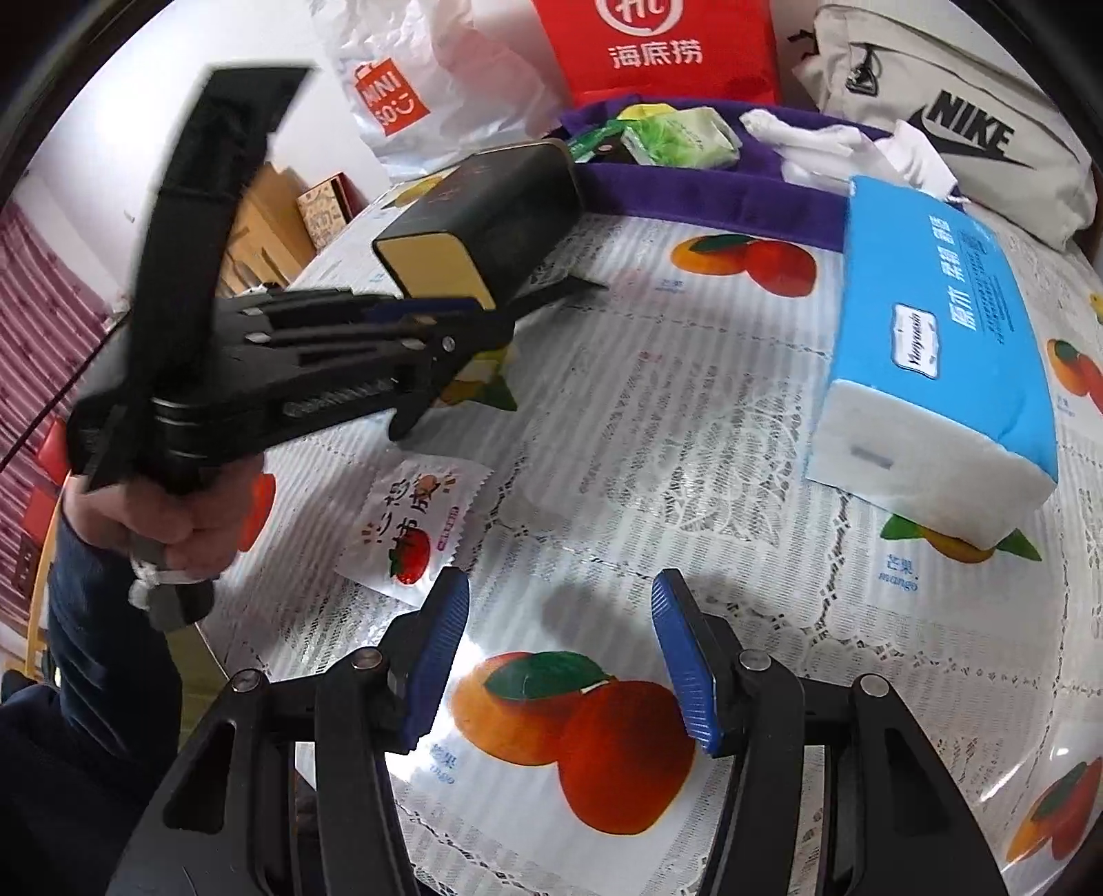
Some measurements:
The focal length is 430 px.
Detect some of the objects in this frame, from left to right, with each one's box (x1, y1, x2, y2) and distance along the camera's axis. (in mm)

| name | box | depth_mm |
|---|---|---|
| white snack packet | [335, 454, 491, 608] | 168 |
| purple fabric basket | [562, 95, 853, 252] | 190 |
| green snack packet | [567, 119, 629, 163] | 276 |
| green snack packet | [623, 107, 741, 169] | 222 |

